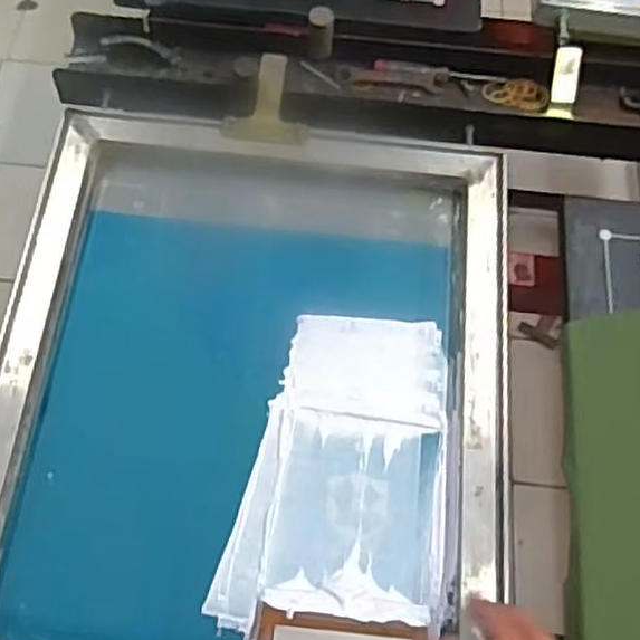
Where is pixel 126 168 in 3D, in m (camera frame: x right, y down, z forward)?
(-0.183, -0.142, 0.714)

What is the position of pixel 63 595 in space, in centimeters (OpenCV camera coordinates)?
(-19.8, 21.2, 57.1)

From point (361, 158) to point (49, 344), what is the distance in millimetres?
329

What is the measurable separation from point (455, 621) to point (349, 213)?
358 mm

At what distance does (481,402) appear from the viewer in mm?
625

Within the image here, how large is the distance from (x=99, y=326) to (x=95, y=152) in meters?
0.17

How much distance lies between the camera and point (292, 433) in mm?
628

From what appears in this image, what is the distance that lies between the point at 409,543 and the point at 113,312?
314 mm

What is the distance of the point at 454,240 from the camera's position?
0.70 meters

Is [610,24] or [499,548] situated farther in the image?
[610,24]

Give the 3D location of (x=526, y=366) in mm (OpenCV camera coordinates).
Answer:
(200, 47, 775)

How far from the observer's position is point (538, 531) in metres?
0.75

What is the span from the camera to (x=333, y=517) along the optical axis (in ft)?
1.98

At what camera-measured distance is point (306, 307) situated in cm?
67.3

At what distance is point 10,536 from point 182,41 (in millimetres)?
495

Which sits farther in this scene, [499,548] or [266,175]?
[266,175]

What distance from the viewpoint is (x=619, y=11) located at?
0.76 meters

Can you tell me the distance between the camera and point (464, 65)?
79.5 cm

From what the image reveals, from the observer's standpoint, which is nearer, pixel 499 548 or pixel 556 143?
pixel 499 548

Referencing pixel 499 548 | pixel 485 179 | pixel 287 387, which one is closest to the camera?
pixel 499 548

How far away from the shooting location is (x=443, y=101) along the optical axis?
2.558ft

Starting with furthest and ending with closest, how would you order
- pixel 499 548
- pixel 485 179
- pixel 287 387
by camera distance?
1. pixel 485 179
2. pixel 287 387
3. pixel 499 548

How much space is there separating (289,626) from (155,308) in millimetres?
288
